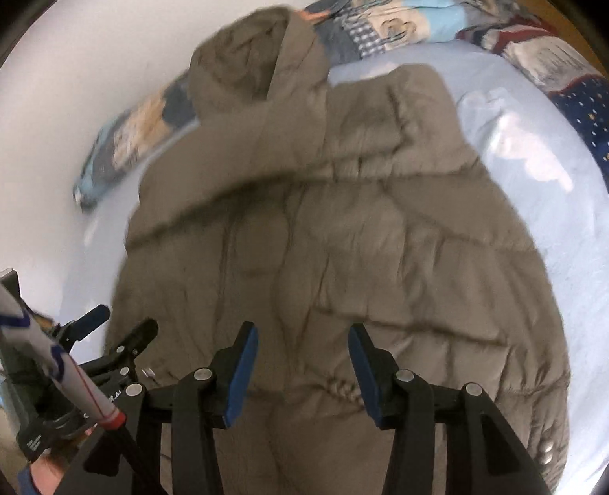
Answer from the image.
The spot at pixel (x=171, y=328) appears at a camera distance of 21.5 cm.
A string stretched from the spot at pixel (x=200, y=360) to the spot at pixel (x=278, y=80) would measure 42.3 cm.
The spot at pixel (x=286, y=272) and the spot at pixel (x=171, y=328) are 14.2 cm apart.
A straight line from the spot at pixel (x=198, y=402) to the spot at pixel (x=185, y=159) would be 31.9 cm long.
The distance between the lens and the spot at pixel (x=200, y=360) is 18.6 cm.
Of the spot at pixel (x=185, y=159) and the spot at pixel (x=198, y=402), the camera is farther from the spot at pixel (x=185, y=159).
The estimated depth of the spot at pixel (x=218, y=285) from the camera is 21.2 cm.
